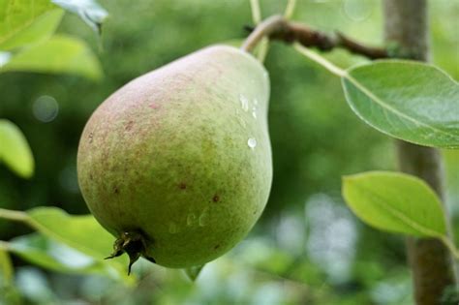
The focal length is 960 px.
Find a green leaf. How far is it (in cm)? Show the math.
Location: (78, 235)
Opposite edges: (31, 209), (133, 278)
Apparent span = √((133 − 31)² + (278 − 209)²) = 123 px
Physical span ≈ 5.1 cm
Distance = focal length × physical span ÷ apparent span = 960 × 5.1 ÷ 123 = 39.8 cm
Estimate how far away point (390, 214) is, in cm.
38.8
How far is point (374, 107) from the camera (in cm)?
34.4
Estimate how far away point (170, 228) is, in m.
0.295
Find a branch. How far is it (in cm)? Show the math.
Location: (309, 39)
Opposite edges: (255, 29), (386, 50)
Apparent span = √((386 − 255)² + (50 − 29)²) = 133 px
Physical span ≈ 5.6 cm
Distance = focal length × physical span ÷ apparent span = 960 × 5.6 ÷ 133 = 40.4 cm
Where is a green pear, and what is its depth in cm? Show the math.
Location: (180, 158)
Opposite edges: (130, 266), (240, 51)
Apparent span = √((240 − 130)² + (266 − 51)²) = 242 px
Physical span ≈ 7.5 cm
Distance = focal length × physical span ÷ apparent span = 960 × 7.5 ÷ 242 = 29.8 cm
